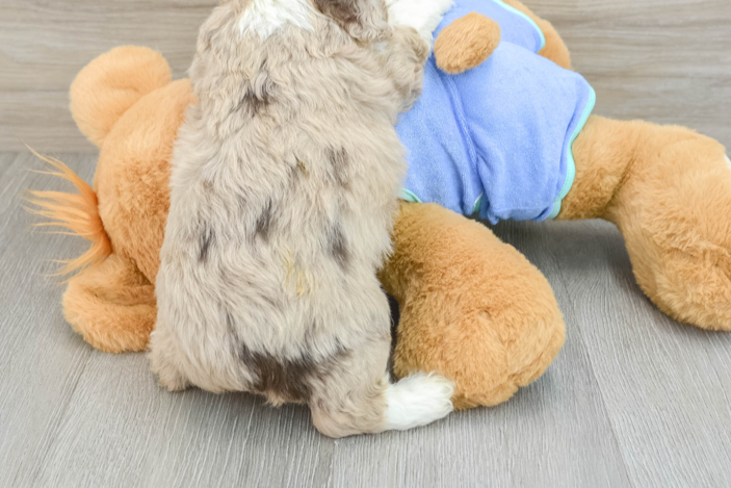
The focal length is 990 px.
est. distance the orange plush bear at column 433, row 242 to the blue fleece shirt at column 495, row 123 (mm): 78
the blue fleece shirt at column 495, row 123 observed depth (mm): 570
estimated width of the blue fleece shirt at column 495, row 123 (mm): 123
